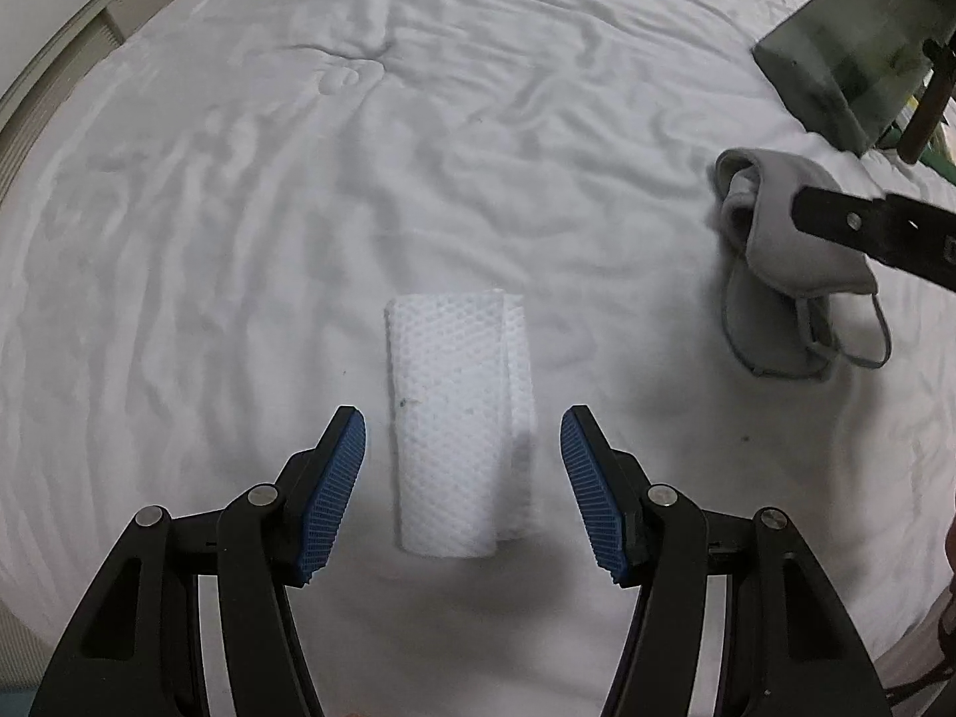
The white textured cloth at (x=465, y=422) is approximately 5.2 centimetres in width.
